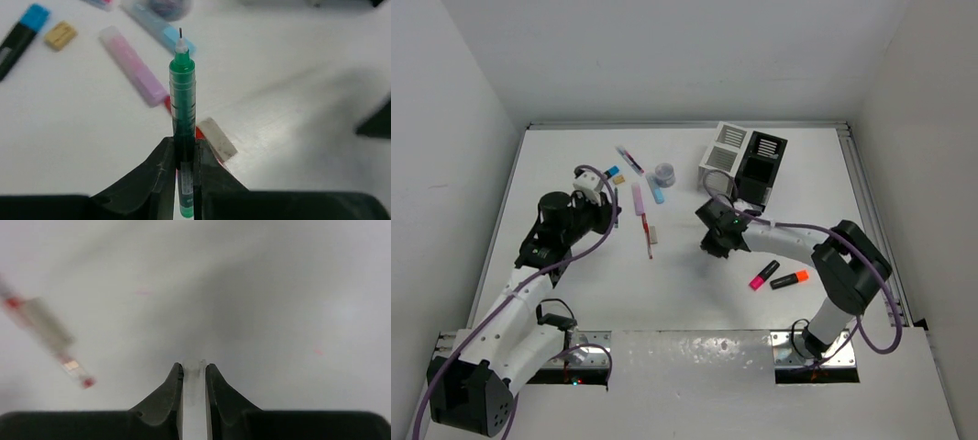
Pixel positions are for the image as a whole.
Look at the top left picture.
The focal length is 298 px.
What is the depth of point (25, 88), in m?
0.340
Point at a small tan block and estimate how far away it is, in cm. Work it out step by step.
Position in the image: (61, 36)
Opposite edges: (48, 46), (71, 25)
Apparent span = √((71 - 48)² + (46 - 25)²) = 31 px
True span ≈ 3.7 cm
Depth = focal length · true span / apparent span = 298 · 3.7 / 31 = 35.6 cm
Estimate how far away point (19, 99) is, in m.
0.335
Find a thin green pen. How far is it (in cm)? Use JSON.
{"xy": [184, 97], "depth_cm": 11.6}
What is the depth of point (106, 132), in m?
0.336
